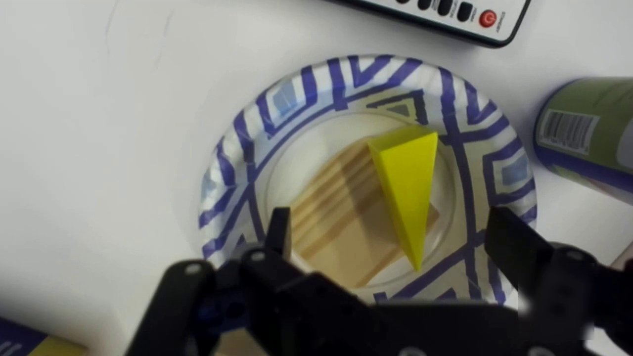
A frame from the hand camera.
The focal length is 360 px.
Query: What's the z-distance of the yellow block located at (406,188) from the camera in millimeters? No need to be exact.
Result: 155 millimetres
Query: How far is the yellow block located at (406,188) from the spray bottle located at (586,134) in millimeters? No need to be exact.
Result: 76 millimetres
Query: From where this photo was taken, how far away is the remote located at (452,19) in millimeters? No need to be exact.
Result: 154 millimetres
Query: For this image, determine the depth of the blue-and-white bowl located at (296,93). Use millimeters. No need to be exact.
Result: 145 millimetres
